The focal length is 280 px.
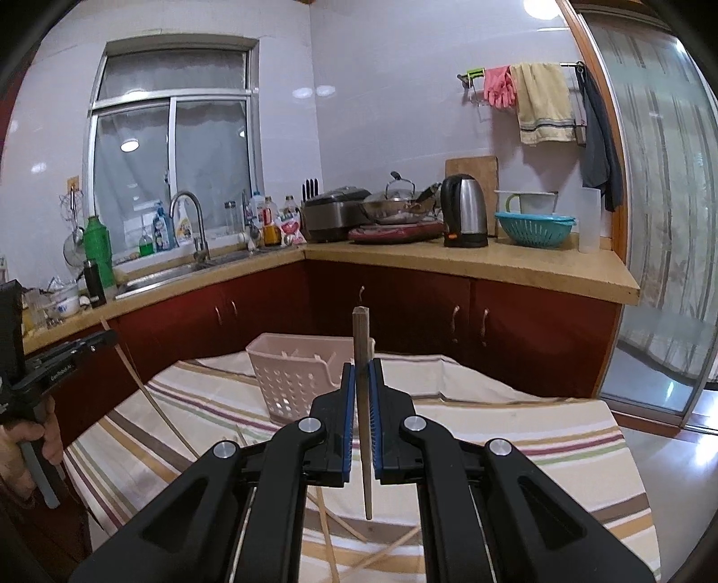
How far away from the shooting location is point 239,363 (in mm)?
653

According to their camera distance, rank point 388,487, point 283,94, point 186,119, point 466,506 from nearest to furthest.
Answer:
point 466,506, point 388,487, point 186,119, point 283,94

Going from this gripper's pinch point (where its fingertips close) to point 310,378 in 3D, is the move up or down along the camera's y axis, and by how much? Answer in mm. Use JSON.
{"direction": "down", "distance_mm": 66}

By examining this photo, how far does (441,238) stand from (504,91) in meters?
0.674

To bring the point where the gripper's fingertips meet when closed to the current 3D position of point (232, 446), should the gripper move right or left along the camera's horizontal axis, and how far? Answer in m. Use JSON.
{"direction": "left", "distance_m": 0.035}

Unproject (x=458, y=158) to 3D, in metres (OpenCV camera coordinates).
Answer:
(0.440, -0.643, 1.051)

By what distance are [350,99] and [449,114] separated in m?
0.709

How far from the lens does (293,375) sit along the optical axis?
0.363 metres

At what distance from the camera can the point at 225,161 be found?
4.728 feet

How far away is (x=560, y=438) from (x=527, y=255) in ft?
1.648

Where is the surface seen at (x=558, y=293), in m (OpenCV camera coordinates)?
(0.426, -0.019, 0.479)

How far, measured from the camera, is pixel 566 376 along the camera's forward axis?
1.643 feet

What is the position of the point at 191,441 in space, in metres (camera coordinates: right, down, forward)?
(-0.292, 0.242, 0.366)

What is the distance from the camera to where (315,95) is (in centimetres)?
155.8

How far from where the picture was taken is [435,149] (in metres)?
1.134

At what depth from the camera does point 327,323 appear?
1.146 meters

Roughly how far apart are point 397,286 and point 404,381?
351mm

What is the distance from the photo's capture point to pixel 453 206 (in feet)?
2.468

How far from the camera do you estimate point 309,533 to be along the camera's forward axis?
230mm

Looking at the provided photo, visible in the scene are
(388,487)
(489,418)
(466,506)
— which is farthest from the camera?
(489,418)

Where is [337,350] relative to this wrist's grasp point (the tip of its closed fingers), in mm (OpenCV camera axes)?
(-34, 34, 273)

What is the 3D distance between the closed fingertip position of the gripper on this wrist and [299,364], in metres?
0.242

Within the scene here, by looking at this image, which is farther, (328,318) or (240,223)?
(240,223)

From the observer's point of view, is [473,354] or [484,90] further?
[484,90]

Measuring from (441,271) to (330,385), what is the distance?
0.450 metres

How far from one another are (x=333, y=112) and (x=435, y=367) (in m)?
1.709
